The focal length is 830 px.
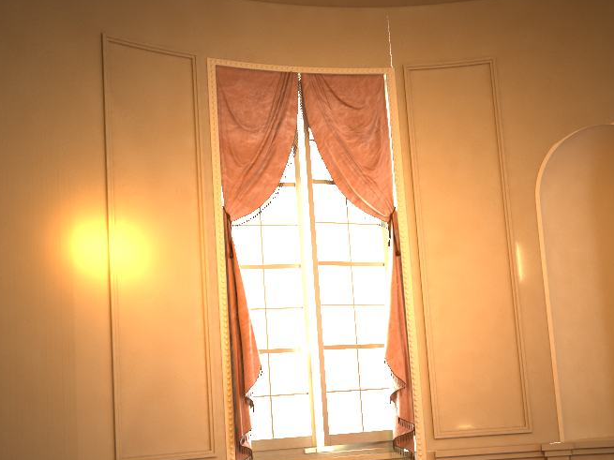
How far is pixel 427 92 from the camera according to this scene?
6.39 meters

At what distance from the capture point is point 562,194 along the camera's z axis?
20.9ft

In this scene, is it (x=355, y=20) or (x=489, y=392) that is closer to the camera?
(x=489, y=392)

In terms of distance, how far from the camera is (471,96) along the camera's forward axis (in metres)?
6.35

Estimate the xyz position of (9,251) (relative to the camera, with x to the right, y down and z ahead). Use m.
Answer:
(-1.71, 0.13, 4.86)

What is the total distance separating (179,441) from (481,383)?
7.15ft

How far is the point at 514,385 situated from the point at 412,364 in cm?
74

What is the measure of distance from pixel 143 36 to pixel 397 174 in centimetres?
204

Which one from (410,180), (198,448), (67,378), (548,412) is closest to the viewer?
(67,378)

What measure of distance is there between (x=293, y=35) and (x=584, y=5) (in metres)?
2.17

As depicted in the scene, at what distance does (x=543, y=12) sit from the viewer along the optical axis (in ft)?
20.9

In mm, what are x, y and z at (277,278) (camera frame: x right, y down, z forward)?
(-213, 360, 6115)

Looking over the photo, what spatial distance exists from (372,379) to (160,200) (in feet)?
6.59

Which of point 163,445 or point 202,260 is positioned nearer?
point 163,445

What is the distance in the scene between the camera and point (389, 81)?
6.39 meters

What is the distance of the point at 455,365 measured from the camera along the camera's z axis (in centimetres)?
593

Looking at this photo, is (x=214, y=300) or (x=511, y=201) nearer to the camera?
(x=214, y=300)

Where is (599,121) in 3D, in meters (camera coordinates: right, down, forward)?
(2.13, -0.79, 6.06)

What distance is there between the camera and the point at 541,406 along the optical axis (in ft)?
19.0

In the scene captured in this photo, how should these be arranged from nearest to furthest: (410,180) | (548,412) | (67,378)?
1. (67,378)
2. (548,412)
3. (410,180)

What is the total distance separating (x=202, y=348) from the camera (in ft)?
18.2

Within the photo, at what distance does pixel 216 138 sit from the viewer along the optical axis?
595cm

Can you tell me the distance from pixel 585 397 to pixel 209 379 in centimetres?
279
